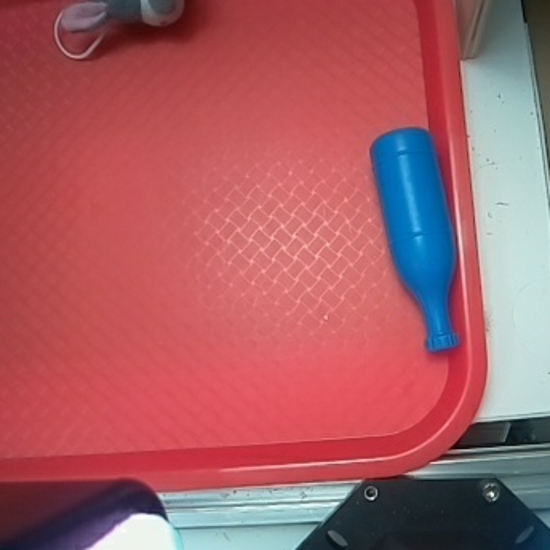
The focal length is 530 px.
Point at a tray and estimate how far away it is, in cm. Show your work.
Pixel: (352, 450)
Edge pixels: (172, 28), (179, 490)
Size in pixels = sqrt((179 - 172)**2 + (490 - 28)**2) = 462 px
Physical size ~ 26.0 cm
Depth = focal length * physical size / size in pixels = 530 * 26.0 / 462 = 29.8 cm
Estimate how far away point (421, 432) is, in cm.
28.1
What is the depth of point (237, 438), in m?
0.28
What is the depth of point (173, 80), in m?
0.29
